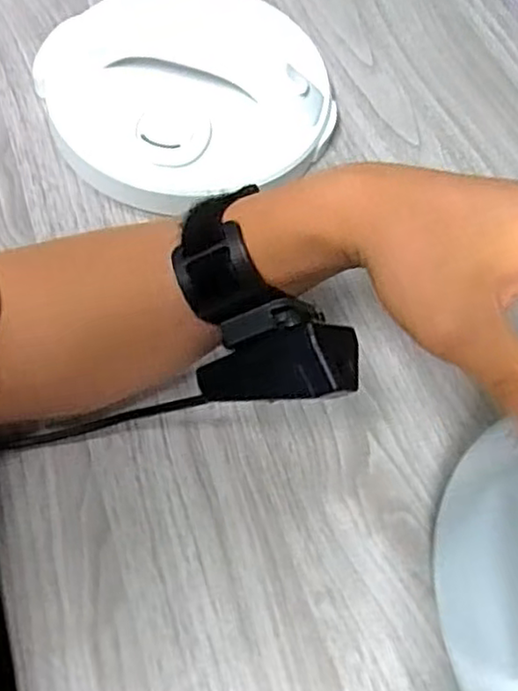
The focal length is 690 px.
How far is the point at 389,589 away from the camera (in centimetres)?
38.8

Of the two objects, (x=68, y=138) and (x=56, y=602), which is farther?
(x=68, y=138)

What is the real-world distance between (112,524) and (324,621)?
0.119 m

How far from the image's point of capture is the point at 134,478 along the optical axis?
1.276ft

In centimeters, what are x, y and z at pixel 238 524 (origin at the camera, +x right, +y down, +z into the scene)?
(-1.3, 9.4, 39.1)

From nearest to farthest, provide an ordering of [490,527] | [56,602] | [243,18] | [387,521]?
1. [490,527]
2. [56,602]
3. [387,521]
4. [243,18]

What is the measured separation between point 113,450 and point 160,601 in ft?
0.263

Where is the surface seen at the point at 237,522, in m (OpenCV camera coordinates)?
(-0.013, 0.093, 0.391)

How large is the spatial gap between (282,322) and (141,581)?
169 mm

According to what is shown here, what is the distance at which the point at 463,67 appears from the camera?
0.536 m

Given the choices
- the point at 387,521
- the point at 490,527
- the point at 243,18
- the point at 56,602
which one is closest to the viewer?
the point at 490,527

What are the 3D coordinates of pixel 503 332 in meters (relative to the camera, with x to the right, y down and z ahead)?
(0.077, -0.006, 0.229)

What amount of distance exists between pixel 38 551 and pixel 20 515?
0.068 feet

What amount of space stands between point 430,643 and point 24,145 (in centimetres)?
38.6

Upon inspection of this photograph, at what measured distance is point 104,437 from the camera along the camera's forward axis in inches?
15.53

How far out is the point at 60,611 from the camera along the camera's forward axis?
14.31 inches

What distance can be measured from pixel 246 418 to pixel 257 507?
4.9 cm

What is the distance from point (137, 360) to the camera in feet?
1.023

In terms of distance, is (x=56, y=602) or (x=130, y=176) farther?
(x=130, y=176)

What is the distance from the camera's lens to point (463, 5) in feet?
1.848

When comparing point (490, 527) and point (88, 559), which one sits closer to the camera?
point (490, 527)

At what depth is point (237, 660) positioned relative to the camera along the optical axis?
36.5 centimetres

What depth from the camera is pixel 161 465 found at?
0.394 metres
